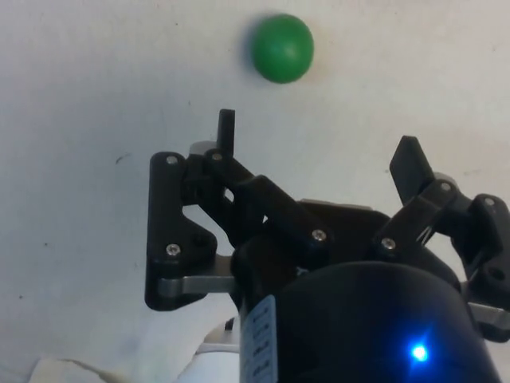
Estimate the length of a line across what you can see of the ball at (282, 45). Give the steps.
Real size ≈ 4.3 cm
Edges: (257, 71), (304, 24)
Apparent size = √((304 - 257)² + (71 - 24)²) = 66 px
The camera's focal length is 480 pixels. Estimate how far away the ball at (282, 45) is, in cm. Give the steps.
Depth = focal length · real size / apparent size = 480 · 4.3 / 66 = 31.3 cm
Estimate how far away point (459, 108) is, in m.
0.385
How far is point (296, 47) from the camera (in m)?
0.314
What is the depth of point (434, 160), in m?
0.414
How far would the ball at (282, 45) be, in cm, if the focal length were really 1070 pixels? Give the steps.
Depth = focal length · real size / apparent size = 1070 · 4.3 / 66 = 69.7 cm
